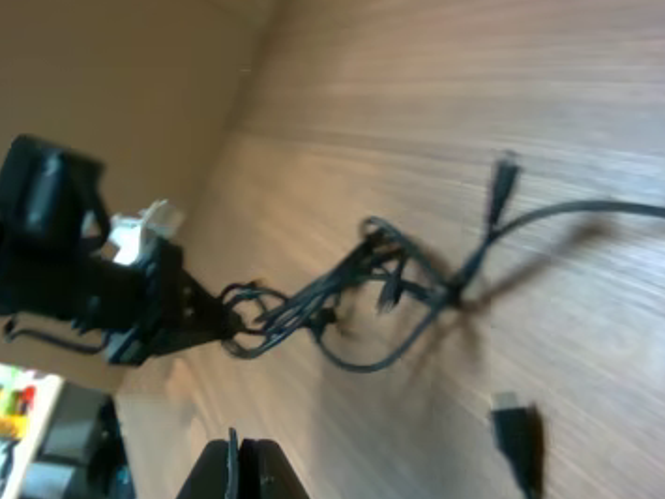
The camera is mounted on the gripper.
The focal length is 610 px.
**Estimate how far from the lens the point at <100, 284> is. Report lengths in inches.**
16.5

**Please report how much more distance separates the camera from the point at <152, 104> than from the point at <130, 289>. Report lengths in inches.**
19.3

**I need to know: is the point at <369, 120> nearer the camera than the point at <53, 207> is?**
no

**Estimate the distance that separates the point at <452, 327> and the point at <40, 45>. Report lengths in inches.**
29.0

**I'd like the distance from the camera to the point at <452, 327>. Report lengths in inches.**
17.1

